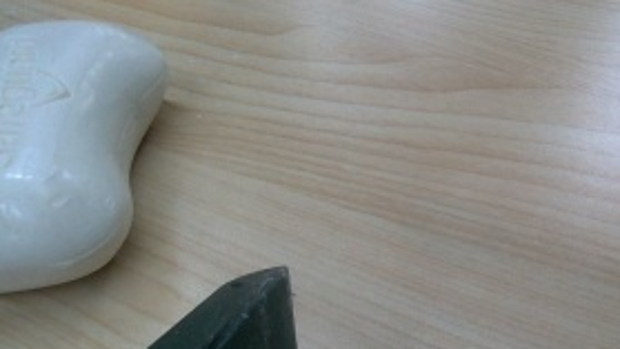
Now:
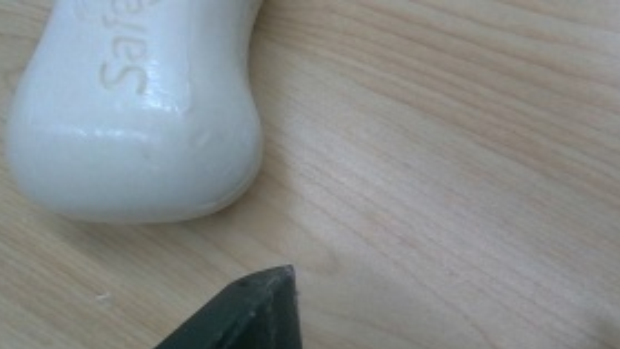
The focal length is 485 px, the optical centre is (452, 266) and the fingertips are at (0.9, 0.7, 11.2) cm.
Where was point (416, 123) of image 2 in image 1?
[286, 196]
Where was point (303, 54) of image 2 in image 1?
[188, 156]
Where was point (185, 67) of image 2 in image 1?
[52, 147]
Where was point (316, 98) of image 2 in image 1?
[196, 186]
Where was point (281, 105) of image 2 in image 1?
[163, 194]
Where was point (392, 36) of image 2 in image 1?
[268, 136]
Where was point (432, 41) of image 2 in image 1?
[303, 136]
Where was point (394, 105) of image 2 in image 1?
[267, 185]
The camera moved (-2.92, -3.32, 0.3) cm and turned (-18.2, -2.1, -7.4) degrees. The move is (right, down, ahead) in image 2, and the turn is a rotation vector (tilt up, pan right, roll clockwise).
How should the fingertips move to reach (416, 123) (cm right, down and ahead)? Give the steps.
Match in image 1: (286, 196)
Lens distortion: small
Without the rotation = (286, 196) rotated by (18.2, 2.1, 7.4) degrees = (310, 5)
Disparity in y = 5 - 123 = -118 px
Pixels from centre = 5 - 266 = -261 px
Depth = (focal length * move down - pixels from centre * move ahead) / disparity = (485 * (-3.32) - (-261) * 0.3) / (-118) = (-1610.2 - (-78.3)) / (-118) = -1531.9 / (-118) = 13.0 cm
Right of the camera = (x - centre x) * depth / focal length = (416 - 452) * 13.0 / 485 = -1.0 cm
Down from the camera = (y - centre y) * depth / focal length = (123 - 266) * 13.0 / 485 = -3.8 cm
Offset = (right, down, depth) - fingertips = (-1.0, -3.8, 13.0) - (0.9, 0.7, 11.2) = (-1.9, -4.5, 1.8) cm
Between the fingers? no
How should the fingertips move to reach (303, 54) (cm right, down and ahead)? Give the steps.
Match in image 1: (188, 156)
Lens distortion: small
Without the rotation = (188, 156) rotated by (18.2, 2.1, 7.4) degrees = (203, -59)
Disparity in y = -59 - 54 = -113 px
Pixels from centre = -59 - 266 = -325 px
Depth = (focal length * move down - pixels from centre * move ahead) / disparity = (485 * (-3.32) - (-325) * 0.3) / (-113) = (-1610.2 - (-97.5)) / (-113) = -1512.7 / (-113) = 13.4 cm
Right of the camera = (x - centre x) * depth / focal length = (303 - 452) * 13.4 / 485 = -4.1 cm
Down from the camera = (y - centre y) * depth / focal length = (54 - 266) * 13.4 / 485 = -5.9 cm
Offset = (right, down, depth) - fingertips = (-4.1, -5.9, 13.4) - (0.9, 0.7, 11.2) = (-5.0, -6.6, 2.2) cm
Between the fingers? no
